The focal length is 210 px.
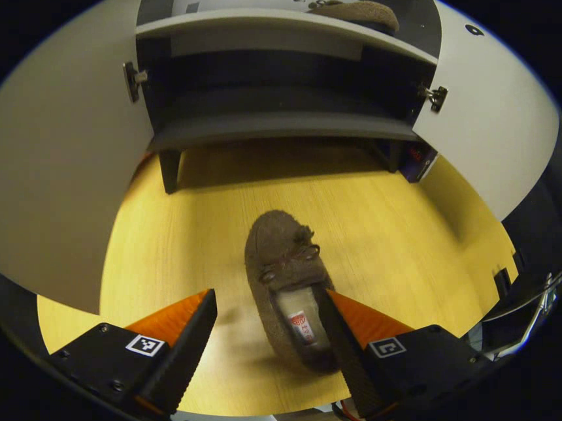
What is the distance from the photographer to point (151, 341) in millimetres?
62

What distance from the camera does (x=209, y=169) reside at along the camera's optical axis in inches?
16.02

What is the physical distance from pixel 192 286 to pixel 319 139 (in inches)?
18.57

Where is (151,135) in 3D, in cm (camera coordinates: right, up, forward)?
(-18.3, 12.3, 24.0)

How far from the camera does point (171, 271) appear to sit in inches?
10.65

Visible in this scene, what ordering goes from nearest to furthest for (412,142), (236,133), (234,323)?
(234,323) < (236,133) < (412,142)

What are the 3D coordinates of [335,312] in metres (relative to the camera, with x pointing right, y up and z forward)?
(0.036, -0.074, 0.116)

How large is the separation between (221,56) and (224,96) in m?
0.147

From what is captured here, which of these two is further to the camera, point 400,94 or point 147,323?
point 400,94

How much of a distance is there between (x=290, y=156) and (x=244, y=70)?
28.0 cm

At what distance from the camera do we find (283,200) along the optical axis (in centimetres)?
37.0

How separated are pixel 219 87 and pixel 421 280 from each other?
624 mm

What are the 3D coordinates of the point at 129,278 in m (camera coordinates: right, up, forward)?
(-0.238, -0.123, 0.250)

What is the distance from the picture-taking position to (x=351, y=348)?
7.6 centimetres

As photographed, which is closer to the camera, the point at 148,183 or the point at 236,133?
the point at 236,133

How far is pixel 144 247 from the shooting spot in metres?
0.288

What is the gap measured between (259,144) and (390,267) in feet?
1.334

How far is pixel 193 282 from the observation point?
264mm

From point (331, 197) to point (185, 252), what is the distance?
279mm

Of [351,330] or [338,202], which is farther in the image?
[338,202]

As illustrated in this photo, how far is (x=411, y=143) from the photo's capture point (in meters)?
0.389

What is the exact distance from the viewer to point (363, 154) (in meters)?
0.483

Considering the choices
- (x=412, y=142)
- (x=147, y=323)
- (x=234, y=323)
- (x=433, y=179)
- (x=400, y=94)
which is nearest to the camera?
(x=147, y=323)
